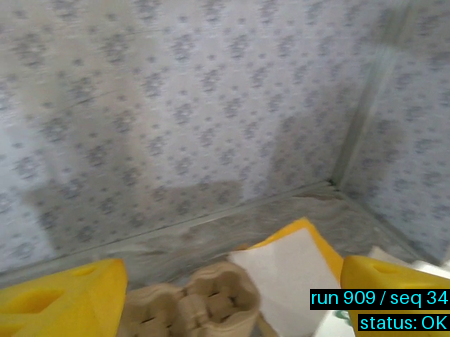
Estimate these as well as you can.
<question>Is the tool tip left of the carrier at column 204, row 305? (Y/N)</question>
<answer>N.</answer>
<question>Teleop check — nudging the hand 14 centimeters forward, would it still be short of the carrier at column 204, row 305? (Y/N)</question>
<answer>Y.</answer>
